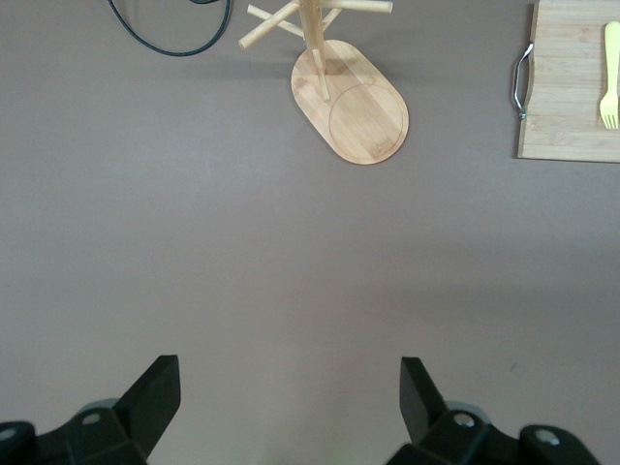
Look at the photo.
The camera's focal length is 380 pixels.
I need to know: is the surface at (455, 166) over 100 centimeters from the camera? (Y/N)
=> N
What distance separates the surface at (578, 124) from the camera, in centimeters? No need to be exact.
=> Depth: 59 centimeters.
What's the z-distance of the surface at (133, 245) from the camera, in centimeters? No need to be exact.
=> Its depth is about 66 centimeters.
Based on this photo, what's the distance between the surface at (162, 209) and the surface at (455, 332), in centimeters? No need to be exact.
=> Just about 56 centimeters.
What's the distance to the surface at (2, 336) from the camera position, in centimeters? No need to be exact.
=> Somewhere near 70 centimeters.
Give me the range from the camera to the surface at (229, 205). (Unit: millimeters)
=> That's 648 millimeters.
